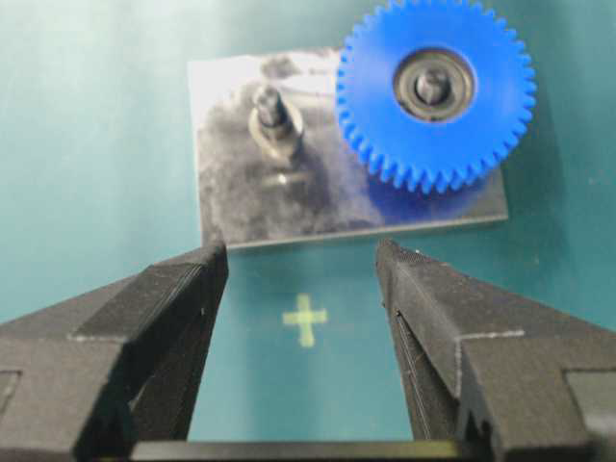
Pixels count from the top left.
camera to point <591, 201> distance pls
(in m) Digits only.
Answer: 0.320
checking depth order, point <438, 38> or point <537, 84> nearer the camera?
Answer: point <438, 38>
0.19 m: is point <355, 372> farther than that from the camera? Yes or no?
Answer: yes
Determine whether point <86, 15> is located at a distance greater than 0.2 m from the camera. Yes or no?
Answer: yes
Tell me if point <100, 103> is beyond 0.16 m from the camera. Yes or no?
Answer: yes
Quick sanity check: point <531, 326> more than 0.2 m out from the camera? Yes or no?
Answer: no
What's the distance between point <537, 84> and point <86, 15>? (in m) Digits only.
Answer: 0.257
Estimate the real-world distance between point <100, 103> and point <531, 326>. (in m) Digits only.
Answer: 0.310
